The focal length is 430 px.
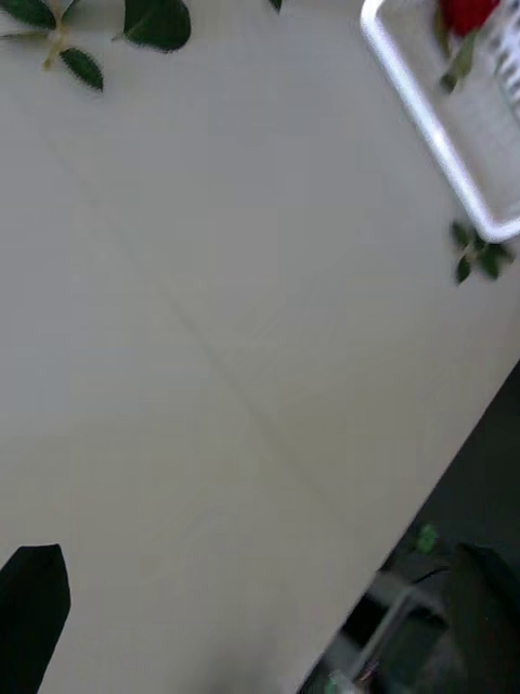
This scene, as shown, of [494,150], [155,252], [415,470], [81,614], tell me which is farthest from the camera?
[494,150]

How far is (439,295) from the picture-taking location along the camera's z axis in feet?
1.904

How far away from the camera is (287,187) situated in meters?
0.486

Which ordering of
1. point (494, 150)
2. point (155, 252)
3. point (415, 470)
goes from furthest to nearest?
1. point (494, 150)
2. point (415, 470)
3. point (155, 252)

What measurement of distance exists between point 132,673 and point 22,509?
0.549ft

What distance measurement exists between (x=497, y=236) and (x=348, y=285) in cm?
26.8

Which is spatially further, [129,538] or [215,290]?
[215,290]

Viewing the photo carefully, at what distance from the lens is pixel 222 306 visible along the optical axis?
43.0cm

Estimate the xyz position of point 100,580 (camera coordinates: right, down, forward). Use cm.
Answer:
(-13.0, 19.3, 34.7)

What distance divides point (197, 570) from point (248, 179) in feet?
1.304

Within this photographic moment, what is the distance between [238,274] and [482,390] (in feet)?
1.291

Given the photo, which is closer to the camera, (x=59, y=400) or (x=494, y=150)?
(x=59, y=400)

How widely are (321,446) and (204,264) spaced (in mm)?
230

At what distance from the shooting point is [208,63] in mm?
459

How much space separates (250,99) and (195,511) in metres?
0.445

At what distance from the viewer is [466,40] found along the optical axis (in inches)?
25.05

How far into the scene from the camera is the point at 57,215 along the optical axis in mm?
368

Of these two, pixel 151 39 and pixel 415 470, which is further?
pixel 415 470

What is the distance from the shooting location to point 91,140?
39.0cm

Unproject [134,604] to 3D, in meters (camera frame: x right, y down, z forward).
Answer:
(-0.104, 0.218, 0.357)

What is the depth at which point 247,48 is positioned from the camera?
1.595ft

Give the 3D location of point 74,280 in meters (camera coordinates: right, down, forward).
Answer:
(-0.159, -0.058, 0.368)

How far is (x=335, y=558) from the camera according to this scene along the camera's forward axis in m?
0.452
